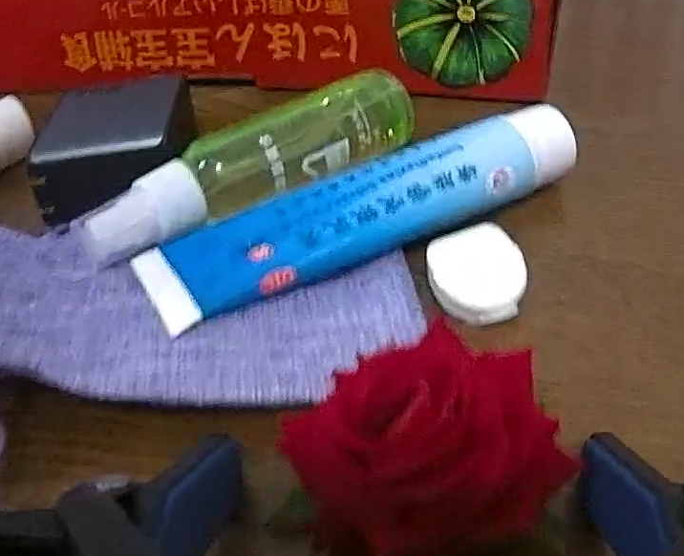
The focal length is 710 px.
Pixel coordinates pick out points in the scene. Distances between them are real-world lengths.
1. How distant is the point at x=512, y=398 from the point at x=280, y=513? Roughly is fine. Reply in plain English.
The 3D distance between the point at x=280, y=513 and the point at x=512, y=398 comes to 6cm.
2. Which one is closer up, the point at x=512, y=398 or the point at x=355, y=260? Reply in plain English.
Comparing the point at x=512, y=398 with the point at x=355, y=260, the nearer to the camera is the point at x=512, y=398.
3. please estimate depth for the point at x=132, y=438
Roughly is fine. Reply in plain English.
The camera sees the point at x=132, y=438 at a depth of 17cm.
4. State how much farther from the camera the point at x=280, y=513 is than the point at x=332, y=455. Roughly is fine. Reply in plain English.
Taking the point at x=332, y=455 as the reference, the point at x=280, y=513 is farther away by 2cm.
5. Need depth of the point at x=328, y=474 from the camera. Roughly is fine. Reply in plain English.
The point at x=328, y=474 lies at roughly 13cm from the camera.
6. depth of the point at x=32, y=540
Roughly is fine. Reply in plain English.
In camera coordinates, the point at x=32, y=540 has a depth of 8cm.
